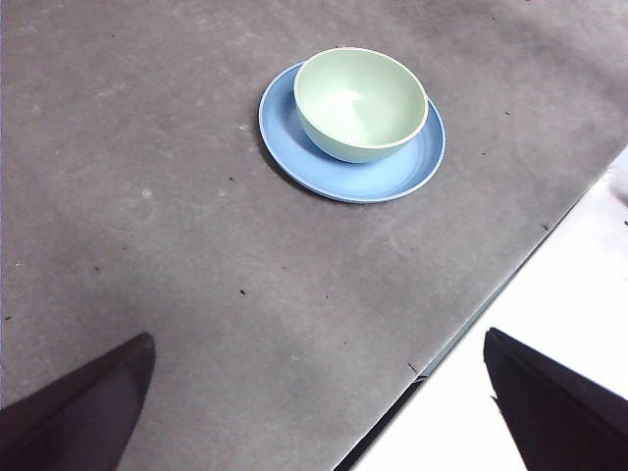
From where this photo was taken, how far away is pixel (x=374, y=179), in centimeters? About 46.0 cm.
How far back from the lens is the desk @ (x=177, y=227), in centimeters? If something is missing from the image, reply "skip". About 40.9 cm.
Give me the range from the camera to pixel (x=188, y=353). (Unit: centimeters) About 35.6 cm.
